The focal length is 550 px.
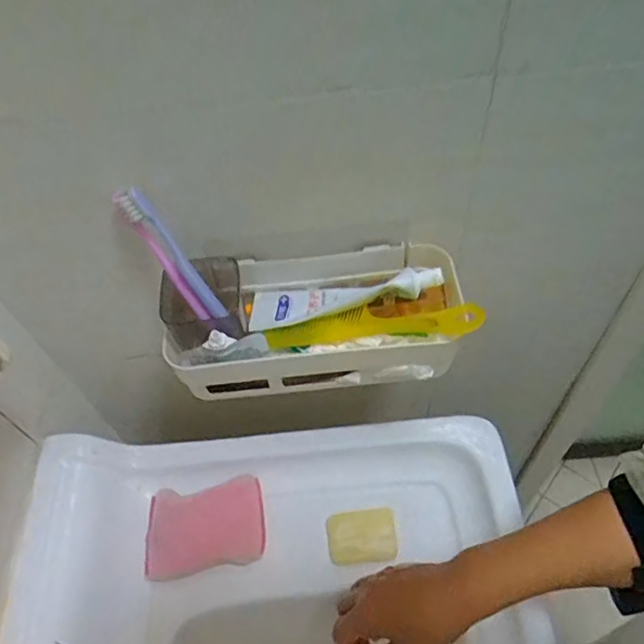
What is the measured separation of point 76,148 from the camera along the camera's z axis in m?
0.43

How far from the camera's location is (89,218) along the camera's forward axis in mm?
461

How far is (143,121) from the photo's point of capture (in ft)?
1.37

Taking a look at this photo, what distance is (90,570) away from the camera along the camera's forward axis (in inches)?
20.56

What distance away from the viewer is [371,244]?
501 mm

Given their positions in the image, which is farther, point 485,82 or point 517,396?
point 517,396

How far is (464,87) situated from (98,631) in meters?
0.56

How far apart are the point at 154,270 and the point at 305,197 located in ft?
0.51

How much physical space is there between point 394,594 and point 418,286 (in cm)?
24.8

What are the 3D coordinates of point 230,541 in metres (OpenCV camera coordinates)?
(-0.093, 0.224, 0.560)

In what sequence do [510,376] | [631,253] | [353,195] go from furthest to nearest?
[510,376] → [631,253] → [353,195]

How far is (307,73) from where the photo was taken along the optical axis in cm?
38.4

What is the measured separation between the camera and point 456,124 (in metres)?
0.42

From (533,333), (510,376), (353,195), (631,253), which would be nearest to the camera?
(353,195)

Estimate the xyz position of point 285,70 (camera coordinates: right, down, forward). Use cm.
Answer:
(-2.5, -17.6, 38.3)

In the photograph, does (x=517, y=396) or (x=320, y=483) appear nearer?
(x=320, y=483)

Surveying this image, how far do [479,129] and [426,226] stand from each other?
0.10m

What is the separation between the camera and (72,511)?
21.21 inches

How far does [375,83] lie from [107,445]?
44.5 centimetres

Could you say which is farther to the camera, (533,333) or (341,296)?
(533,333)

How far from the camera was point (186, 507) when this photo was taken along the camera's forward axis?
56.9 cm

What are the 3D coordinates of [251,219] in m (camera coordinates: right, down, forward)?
(-0.062, -0.090, 0.478)

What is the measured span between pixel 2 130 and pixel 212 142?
6.03 inches
